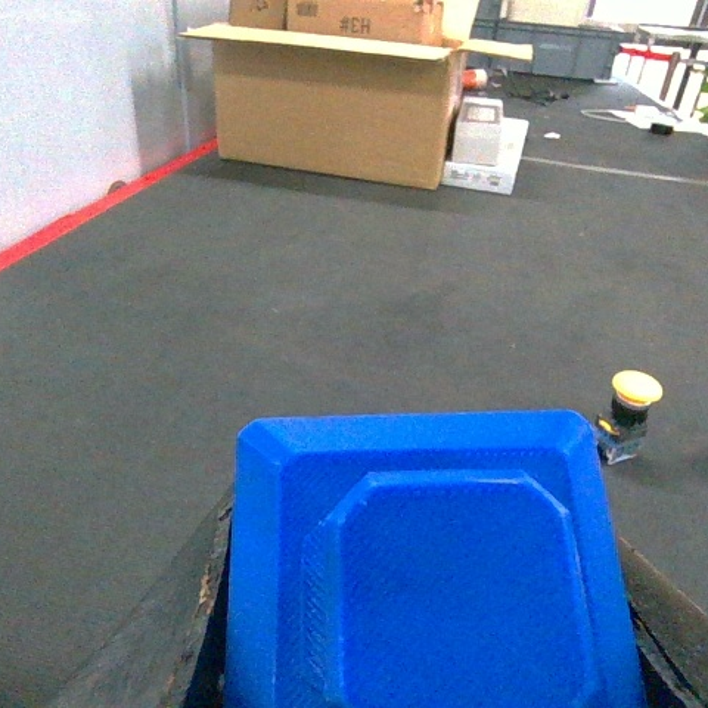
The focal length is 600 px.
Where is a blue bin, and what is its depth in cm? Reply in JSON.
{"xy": [424, 559], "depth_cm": 6.7}
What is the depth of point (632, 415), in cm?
50.4
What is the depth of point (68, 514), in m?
0.452
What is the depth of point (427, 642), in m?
0.066
